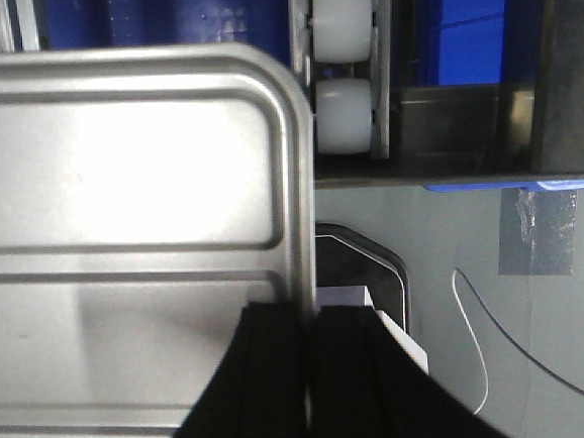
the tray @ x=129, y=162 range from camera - 4.2 inches
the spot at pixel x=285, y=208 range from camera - 4.1 inches
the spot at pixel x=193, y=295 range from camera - 4.4 inches
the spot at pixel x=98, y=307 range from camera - 4.5 inches
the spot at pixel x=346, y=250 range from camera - 35.0 inches
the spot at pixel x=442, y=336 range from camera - 36.4 inches
